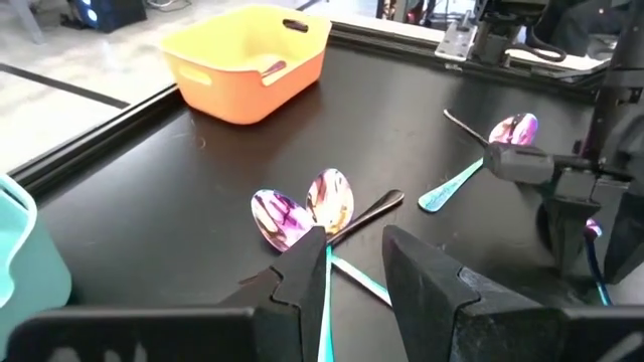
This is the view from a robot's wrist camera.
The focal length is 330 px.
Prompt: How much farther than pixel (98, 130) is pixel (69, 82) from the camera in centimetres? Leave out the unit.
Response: 171.3

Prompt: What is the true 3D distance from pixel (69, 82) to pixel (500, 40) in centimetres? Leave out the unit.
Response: 250.6

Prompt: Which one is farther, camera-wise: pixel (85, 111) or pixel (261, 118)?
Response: pixel (85, 111)

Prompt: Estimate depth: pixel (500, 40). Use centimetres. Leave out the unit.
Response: 48.9

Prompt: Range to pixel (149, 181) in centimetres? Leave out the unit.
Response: 32.3

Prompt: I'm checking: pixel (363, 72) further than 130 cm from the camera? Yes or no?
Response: No.

